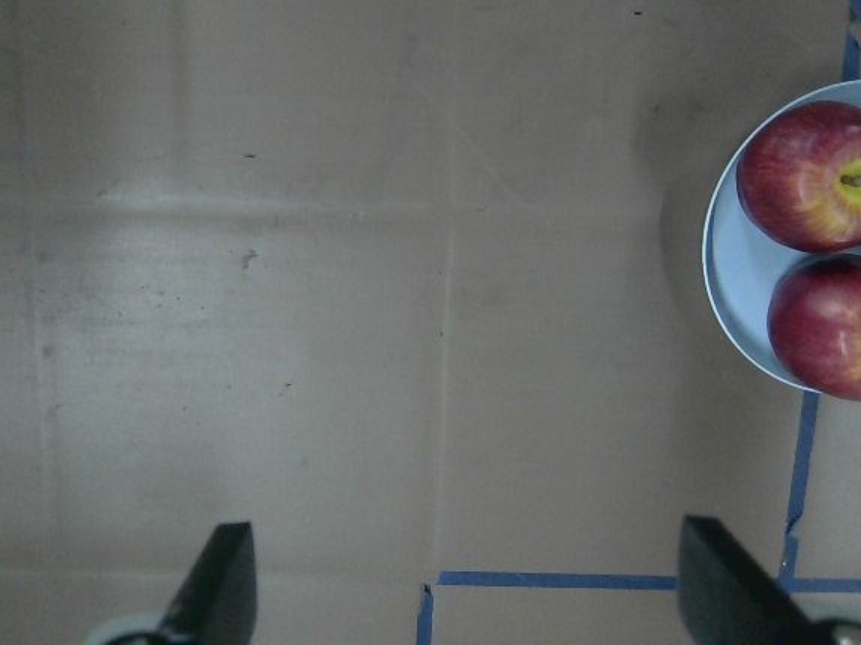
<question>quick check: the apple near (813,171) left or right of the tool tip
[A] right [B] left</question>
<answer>A</answer>
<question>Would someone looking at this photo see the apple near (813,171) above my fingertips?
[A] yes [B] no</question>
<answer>A</answer>
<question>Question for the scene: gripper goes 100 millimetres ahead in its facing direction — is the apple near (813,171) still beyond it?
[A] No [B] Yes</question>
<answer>B</answer>
